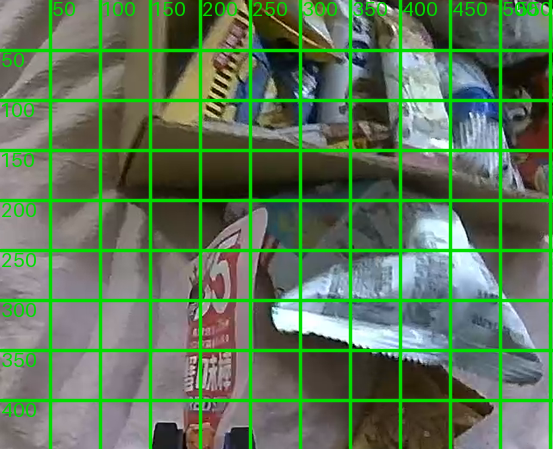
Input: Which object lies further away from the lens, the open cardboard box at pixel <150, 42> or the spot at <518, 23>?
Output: the spot at <518, 23>
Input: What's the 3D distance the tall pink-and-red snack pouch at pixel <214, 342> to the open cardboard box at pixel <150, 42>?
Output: approx. 4.1 in
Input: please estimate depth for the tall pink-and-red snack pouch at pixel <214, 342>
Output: approx. 3.9 in
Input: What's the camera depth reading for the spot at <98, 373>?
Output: approx. 7.1 in
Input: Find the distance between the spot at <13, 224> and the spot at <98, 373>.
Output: approx. 2.7 in
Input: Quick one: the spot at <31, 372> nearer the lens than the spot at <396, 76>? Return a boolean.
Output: true
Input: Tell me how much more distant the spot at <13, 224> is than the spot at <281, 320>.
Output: approx. 1.3 in
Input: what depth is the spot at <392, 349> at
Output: approx. 6.4 in
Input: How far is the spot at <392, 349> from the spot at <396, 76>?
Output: approx. 5.1 in
